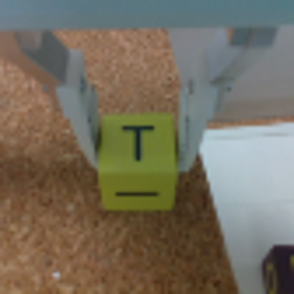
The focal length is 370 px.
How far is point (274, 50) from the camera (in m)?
0.428
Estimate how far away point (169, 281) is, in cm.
16.1
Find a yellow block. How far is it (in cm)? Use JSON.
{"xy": [138, 166], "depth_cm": 15.7}
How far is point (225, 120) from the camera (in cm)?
49.3
